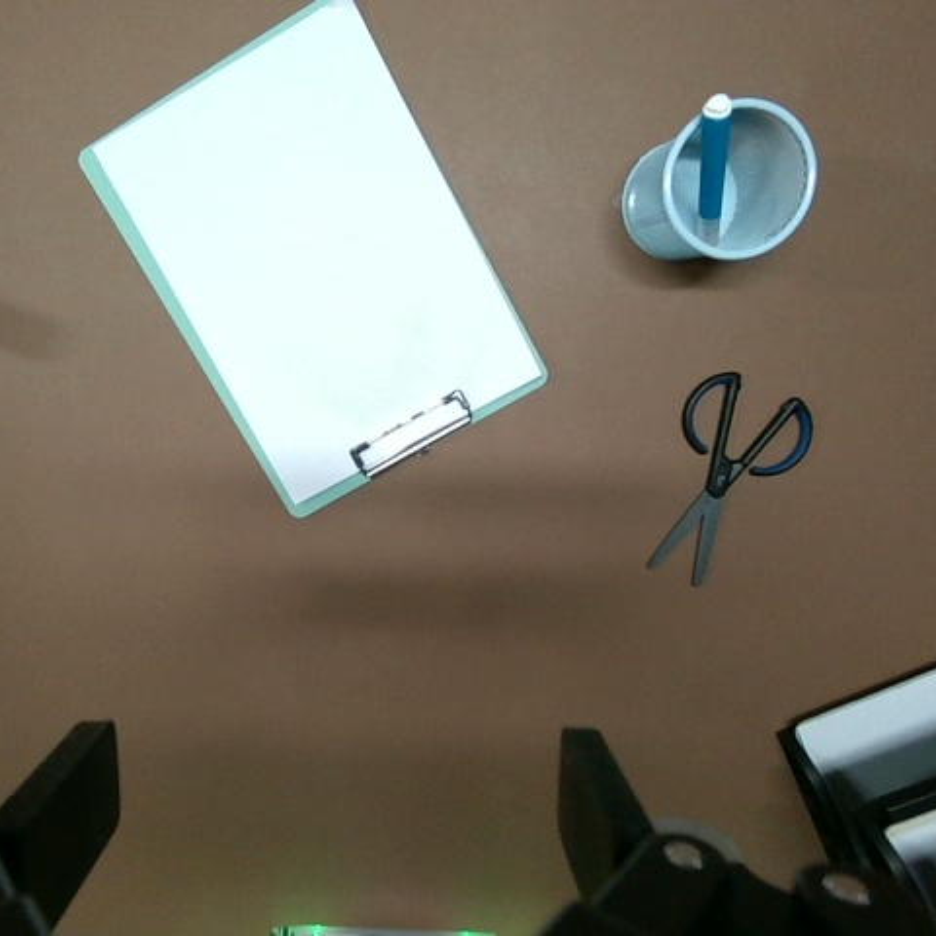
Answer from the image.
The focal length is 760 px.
Query: Tell me how far the end effector's fingertips are from the blue marker at pixel (x=716, y=116). No need to be exact. Tell me briefly.
Result: Close to 403 mm.
